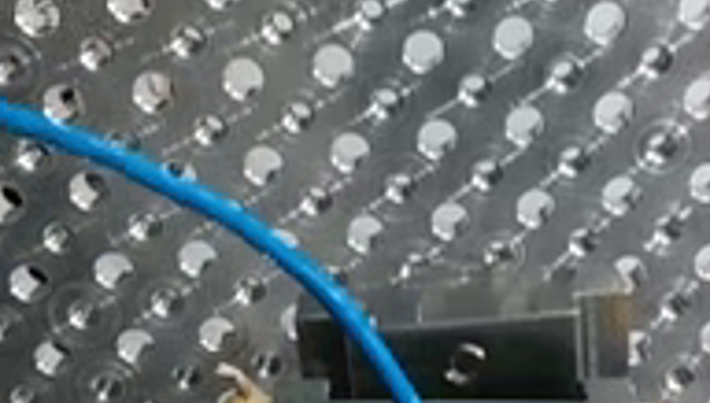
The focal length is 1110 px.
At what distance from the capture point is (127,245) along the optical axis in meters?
0.26

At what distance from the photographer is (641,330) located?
26.0 cm

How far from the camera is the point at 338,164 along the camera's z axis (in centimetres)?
25.1

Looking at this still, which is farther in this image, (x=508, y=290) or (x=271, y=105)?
(x=271, y=105)

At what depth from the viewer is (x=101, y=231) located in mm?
260

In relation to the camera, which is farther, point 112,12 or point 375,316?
point 112,12

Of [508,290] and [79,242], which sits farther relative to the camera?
[79,242]

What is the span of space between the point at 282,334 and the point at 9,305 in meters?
0.06

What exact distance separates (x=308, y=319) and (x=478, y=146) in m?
0.12

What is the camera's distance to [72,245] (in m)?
0.26

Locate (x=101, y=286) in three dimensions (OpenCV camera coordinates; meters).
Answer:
(-0.059, 0.020, 0.264)

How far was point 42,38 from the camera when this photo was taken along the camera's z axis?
0.25m

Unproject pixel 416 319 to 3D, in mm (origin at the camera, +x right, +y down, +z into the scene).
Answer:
(7, 13, 123)

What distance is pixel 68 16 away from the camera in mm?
245

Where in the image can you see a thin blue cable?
[24,123]

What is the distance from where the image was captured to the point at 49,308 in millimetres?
267

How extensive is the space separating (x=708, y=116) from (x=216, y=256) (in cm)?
11.6
